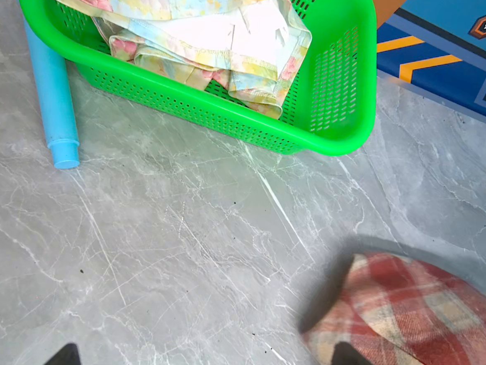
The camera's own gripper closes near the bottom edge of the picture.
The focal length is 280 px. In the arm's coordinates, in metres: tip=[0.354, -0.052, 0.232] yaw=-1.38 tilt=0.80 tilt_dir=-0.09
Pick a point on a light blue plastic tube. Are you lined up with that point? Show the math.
Light blue plastic tube: pixel (54, 84)
Going straight down, the gripper lands at: (147, 312)
Offset right in the image ~ -0.111 m
Offset up in the image ~ 0.214 m
Image right, in the arm's axes = (cos(yaw), sin(yaw)) = (cos(-1.38), sin(-1.38)) = (0.190, -0.982)
Image up, in the arm's axes = (-sin(yaw), cos(yaw)) = (0.982, 0.190)
Move = offset right * image right + offset up * image up = -0.111 * (0.190, -0.982) + 0.214 * (0.982, 0.190) = (0.189, 0.150) m
Target = tip + move = (0.354, -0.052) + (0.189, 0.150) = (0.543, 0.098) m
Distance to move = sqrt(0.189**2 + 0.150**2) = 0.241 m
Lined up (within 0.02 m)? 0.241 >= 0.02, so no
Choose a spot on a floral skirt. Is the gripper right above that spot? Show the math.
Floral skirt: pixel (186, 12)
Going straight down, the gripper lands at: (147, 312)
Offset right in the image ~ 0.021 m
Offset up in the image ~ 0.315 m
Image right, in the arm's axes = (cos(yaw), sin(yaw)) = (cos(-1.38), sin(-1.38)) = (0.190, -0.982)
Image up, in the arm's axes = (-sin(yaw), cos(yaw)) = (0.982, 0.190)
Move = offset right * image right + offset up * image up = 0.021 * (0.190, -0.982) + 0.315 * (0.982, 0.190) = (0.313, 0.039) m
Target = tip + move = (0.354, -0.052) + (0.313, 0.039) = (0.667, -0.013) m
Distance to move = sqrt(0.313**2 + 0.039**2) = 0.315 m
Lined up (within 0.02 m)? 0.315 >= 0.02, so no
